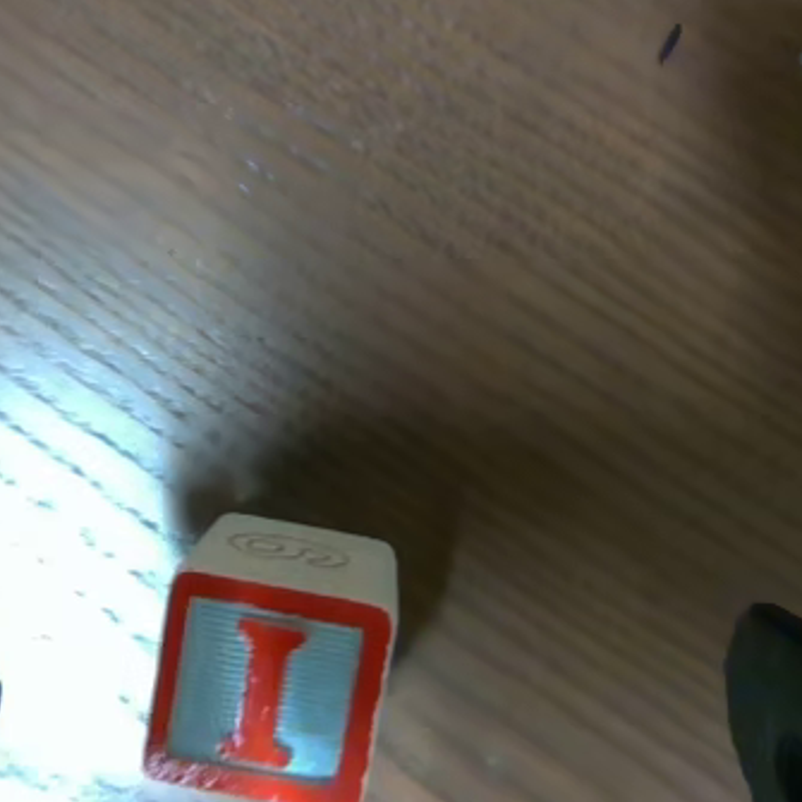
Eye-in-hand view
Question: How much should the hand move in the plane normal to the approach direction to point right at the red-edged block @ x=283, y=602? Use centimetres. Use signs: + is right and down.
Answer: (-0.8, -0.4)

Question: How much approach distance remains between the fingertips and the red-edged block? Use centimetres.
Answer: 0.8

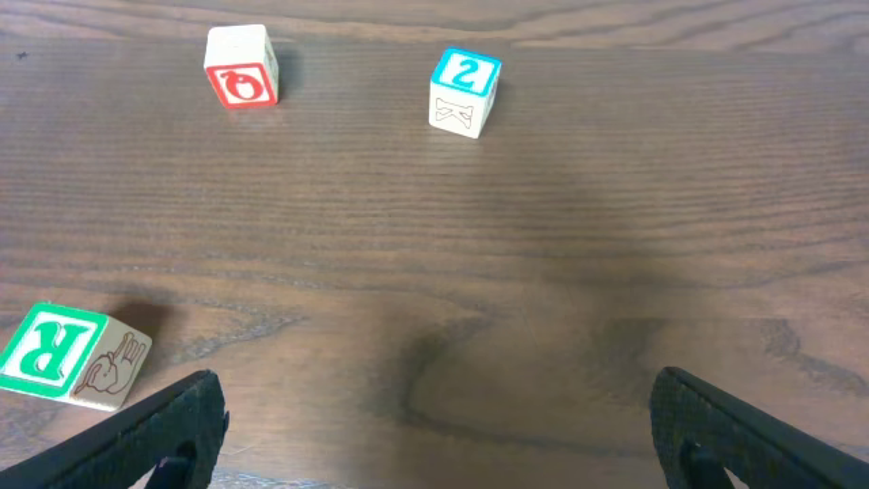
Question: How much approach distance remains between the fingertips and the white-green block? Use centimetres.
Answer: 4.8

